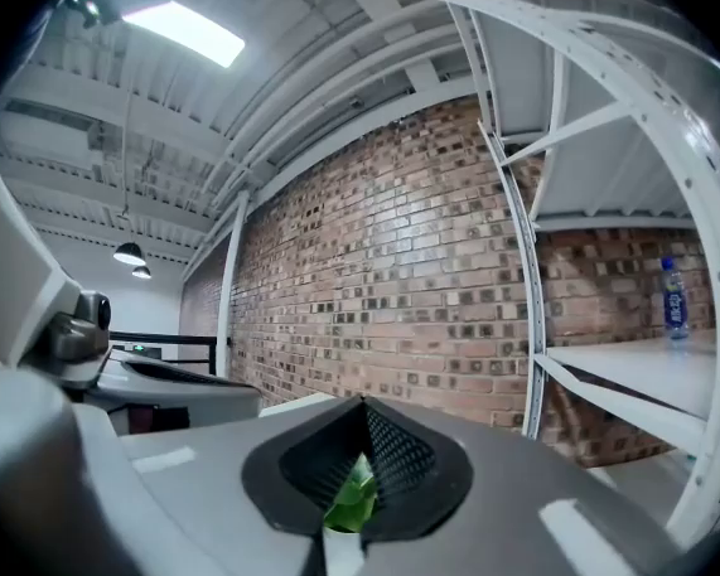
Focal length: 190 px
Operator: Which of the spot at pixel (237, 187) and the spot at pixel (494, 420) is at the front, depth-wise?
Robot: The spot at pixel (494, 420) sits closer.
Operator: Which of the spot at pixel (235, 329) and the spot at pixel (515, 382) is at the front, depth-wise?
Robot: The spot at pixel (515, 382) sits closer.
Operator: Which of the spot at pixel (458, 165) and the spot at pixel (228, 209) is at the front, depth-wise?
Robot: The spot at pixel (458, 165) sits closer.
